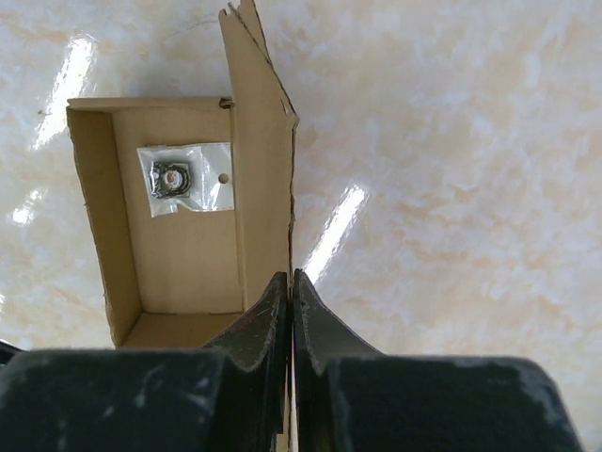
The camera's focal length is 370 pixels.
### the box @ (188, 259) further than 5 inches from cam
True or false?
True

### Does point (565, 403) or point (235, 183) sit farther from the camera?
It would be point (565, 403).

### Depth estimate for point (552, 51), please. Round it.
The depth is 11 inches.

### Which is closer: point (91, 328), point (71, 65)?
Point (71, 65) is nearer the lens.

